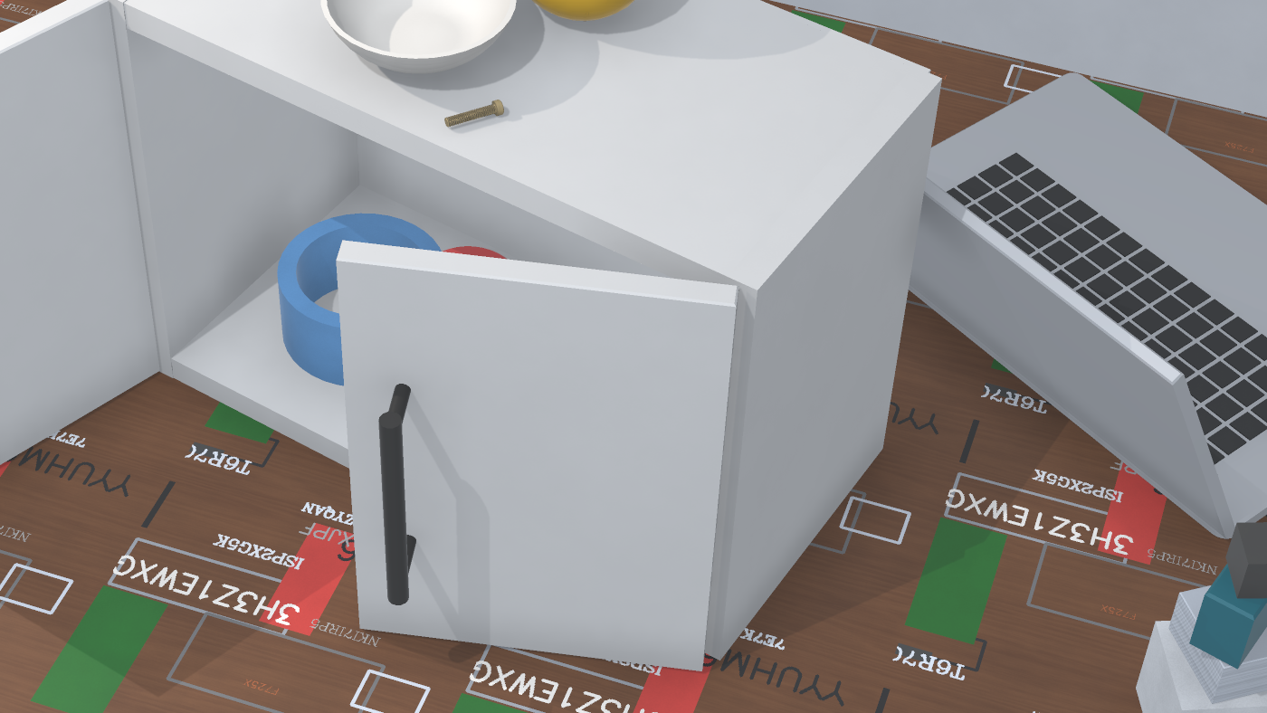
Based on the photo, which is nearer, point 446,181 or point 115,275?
point 115,275

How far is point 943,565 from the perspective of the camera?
1.41m

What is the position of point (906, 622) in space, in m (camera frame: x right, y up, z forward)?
(0.149, -0.146, 1.376)

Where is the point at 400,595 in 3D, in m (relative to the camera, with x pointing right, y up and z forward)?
(-0.118, -0.121, 1.275)

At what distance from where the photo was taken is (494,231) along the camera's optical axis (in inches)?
60.62

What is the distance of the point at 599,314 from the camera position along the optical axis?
1.16 metres

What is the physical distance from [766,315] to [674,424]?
7.3 cm

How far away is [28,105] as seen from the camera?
1.29m

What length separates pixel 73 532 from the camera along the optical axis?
1.40 m

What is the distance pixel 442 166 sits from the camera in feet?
4.03

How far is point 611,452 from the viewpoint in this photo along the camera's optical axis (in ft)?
4.04

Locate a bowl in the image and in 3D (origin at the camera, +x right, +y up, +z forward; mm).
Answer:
[418, 31], at (-109, 165, 1274)

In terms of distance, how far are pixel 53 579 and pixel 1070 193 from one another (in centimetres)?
68.0

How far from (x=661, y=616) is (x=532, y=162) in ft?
0.85

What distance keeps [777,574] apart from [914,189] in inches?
9.03

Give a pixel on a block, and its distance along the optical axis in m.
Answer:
(1228, 622), 1.200 m

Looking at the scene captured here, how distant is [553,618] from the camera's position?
132.8 centimetres

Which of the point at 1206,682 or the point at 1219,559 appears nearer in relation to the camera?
the point at 1206,682

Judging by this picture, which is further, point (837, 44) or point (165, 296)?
point (165, 296)
